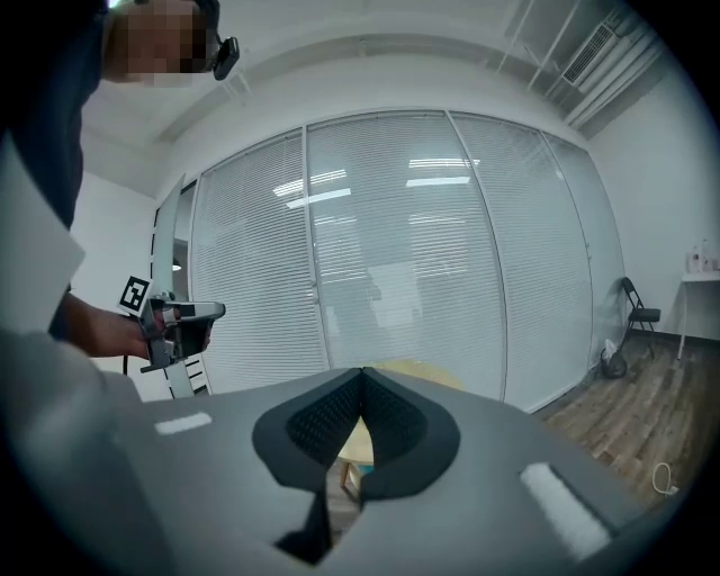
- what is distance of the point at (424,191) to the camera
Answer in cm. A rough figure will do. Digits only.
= 97
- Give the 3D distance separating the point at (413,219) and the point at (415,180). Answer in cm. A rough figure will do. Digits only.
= 29
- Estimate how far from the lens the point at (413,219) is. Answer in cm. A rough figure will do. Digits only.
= 97
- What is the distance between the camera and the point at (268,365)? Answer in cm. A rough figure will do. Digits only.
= 104
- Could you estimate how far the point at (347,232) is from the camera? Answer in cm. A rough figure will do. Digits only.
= 101
